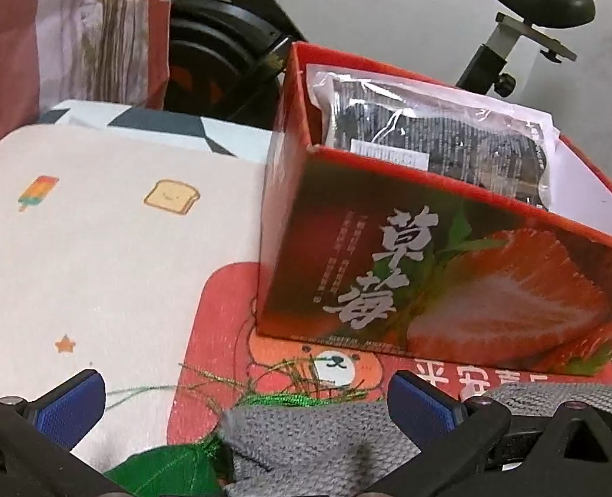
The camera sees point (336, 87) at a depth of 358 millimeters.
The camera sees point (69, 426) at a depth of 96 millimeters.
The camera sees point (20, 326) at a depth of 213 millimeters.
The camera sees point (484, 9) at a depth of 965 millimeters.
